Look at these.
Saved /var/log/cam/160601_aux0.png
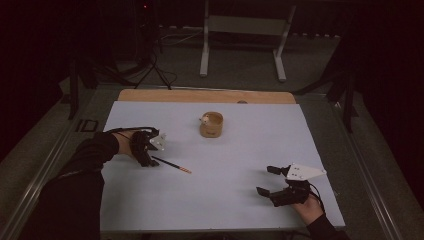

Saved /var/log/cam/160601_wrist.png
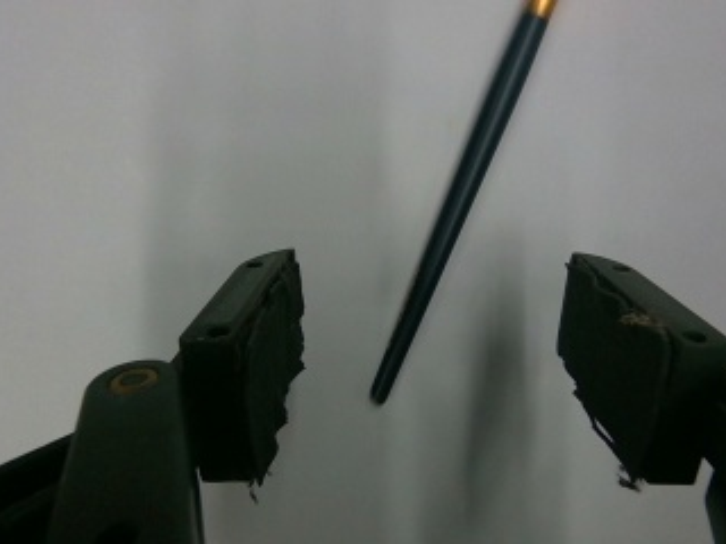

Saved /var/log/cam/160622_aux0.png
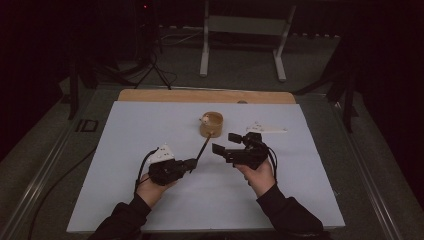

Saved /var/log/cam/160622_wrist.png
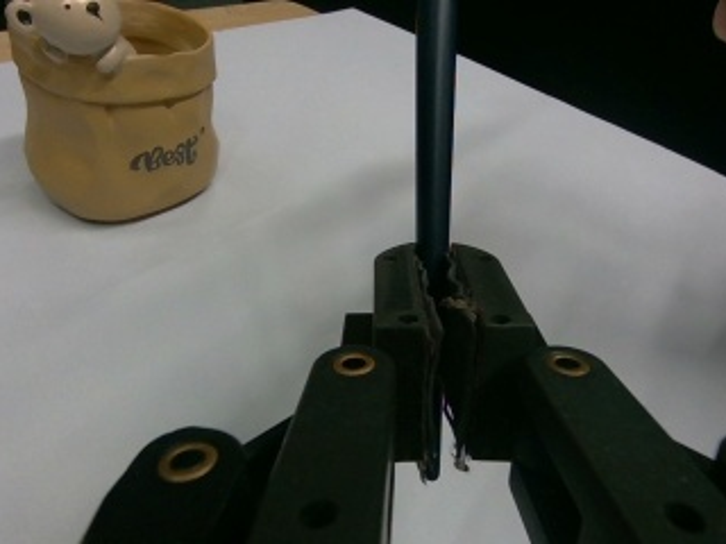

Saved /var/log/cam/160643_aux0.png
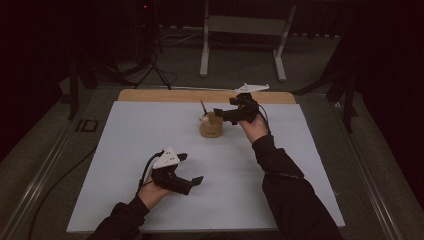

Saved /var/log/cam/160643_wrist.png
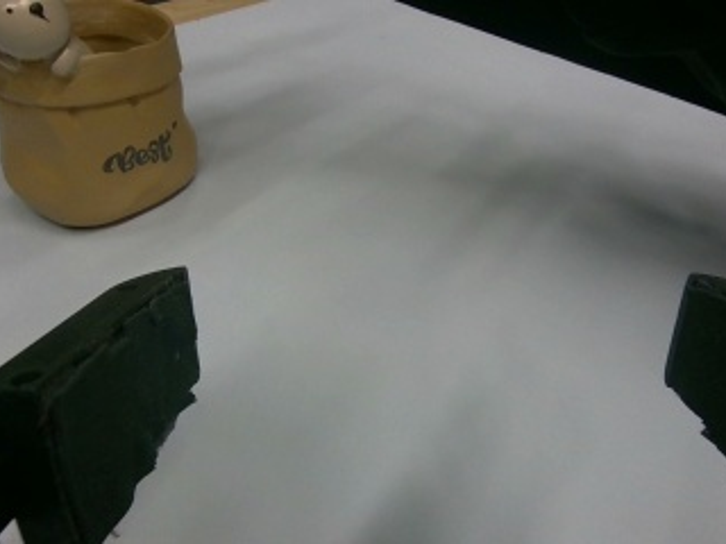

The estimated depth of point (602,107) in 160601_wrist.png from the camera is 124 millimeters.
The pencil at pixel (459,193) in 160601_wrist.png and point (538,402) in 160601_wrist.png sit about 59 millimeters from each other.
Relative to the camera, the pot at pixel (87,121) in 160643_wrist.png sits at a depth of 203 millimeters.
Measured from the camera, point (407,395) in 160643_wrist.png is 190 millimeters away.
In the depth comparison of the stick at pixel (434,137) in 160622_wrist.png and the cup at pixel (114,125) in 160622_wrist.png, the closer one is the stick.
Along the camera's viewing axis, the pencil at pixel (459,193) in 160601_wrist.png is 129 millimeters out.
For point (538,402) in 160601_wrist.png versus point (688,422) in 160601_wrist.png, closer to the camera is point (688,422) in 160601_wrist.png.
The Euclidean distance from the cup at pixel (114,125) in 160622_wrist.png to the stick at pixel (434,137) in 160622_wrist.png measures 162 millimeters.
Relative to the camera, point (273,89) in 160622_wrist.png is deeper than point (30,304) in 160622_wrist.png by 180 millimeters.
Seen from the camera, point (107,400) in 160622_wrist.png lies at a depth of 174 millimeters.
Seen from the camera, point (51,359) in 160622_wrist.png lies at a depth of 181 millimeters.
